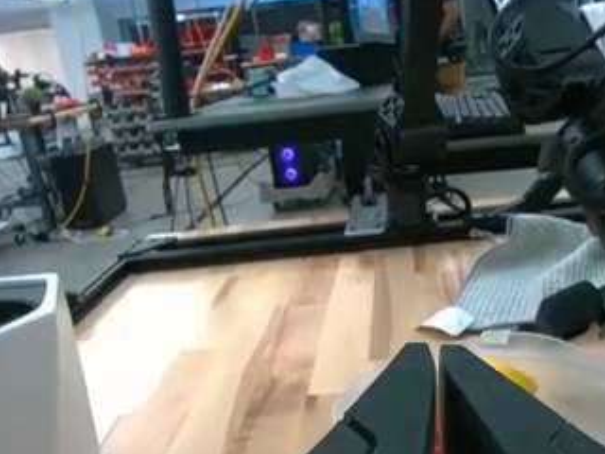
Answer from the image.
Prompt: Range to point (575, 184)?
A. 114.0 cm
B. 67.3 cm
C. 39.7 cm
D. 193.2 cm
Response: C

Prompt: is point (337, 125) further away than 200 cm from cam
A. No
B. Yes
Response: A

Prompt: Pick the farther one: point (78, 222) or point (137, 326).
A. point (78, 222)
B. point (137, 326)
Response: A

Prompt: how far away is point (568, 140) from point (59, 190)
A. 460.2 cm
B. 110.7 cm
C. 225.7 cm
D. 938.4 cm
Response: A

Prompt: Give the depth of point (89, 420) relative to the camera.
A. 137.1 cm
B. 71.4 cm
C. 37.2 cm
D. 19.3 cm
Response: C

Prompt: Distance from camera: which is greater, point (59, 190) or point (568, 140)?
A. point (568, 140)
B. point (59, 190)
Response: B

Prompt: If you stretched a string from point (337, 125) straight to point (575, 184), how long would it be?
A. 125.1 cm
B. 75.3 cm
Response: B

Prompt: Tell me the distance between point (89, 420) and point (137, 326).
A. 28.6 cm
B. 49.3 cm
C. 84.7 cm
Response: A

